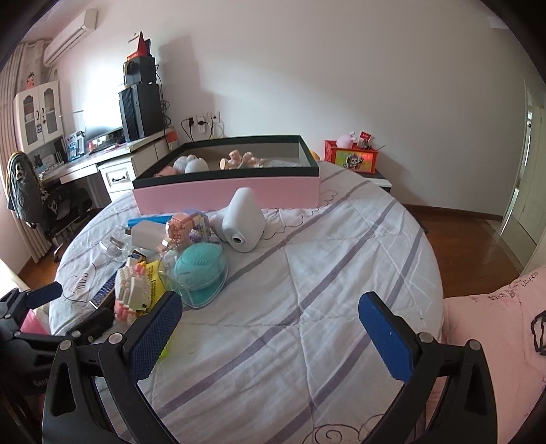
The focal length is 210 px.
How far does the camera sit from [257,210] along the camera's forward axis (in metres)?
0.225

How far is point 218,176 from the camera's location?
26.5 cm

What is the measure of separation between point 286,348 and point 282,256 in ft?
0.322

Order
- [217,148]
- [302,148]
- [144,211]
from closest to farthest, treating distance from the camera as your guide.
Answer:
[144,211]
[302,148]
[217,148]

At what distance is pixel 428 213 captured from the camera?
1.581 m

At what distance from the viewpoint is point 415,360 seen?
0.051m

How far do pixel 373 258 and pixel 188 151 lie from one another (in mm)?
458

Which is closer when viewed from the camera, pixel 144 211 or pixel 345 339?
pixel 345 339

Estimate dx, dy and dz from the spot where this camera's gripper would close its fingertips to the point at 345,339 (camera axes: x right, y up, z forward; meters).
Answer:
(0.055, -0.040, 0.003)

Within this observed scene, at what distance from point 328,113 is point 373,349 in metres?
1.458

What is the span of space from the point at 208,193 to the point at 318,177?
14.9 centimetres

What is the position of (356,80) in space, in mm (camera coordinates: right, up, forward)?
(591, 1041, 1052)

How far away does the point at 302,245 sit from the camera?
0.222m

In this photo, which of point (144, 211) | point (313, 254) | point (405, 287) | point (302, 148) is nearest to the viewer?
point (405, 287)

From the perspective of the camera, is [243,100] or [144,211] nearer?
[144,211]

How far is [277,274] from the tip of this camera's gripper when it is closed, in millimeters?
63

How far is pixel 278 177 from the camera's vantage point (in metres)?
0.264

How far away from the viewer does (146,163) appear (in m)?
1.051

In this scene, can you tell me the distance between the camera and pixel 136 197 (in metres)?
0.282

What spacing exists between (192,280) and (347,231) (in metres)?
0.175

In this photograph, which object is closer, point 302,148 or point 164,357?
point 164,357

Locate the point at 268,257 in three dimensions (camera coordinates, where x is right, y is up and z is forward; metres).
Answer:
(0.000, -0.023, 0.212)

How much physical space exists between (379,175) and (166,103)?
1583 mm

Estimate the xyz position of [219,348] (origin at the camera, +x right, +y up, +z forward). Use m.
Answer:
(-0.035, -0.082, 0.133)

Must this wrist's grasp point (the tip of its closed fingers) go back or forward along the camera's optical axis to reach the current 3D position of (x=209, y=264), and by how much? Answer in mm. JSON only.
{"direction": "forward", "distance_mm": 47}

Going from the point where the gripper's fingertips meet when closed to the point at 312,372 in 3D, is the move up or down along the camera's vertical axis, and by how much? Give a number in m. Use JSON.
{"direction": "down", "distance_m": 0.055}

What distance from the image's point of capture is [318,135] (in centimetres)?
132.1
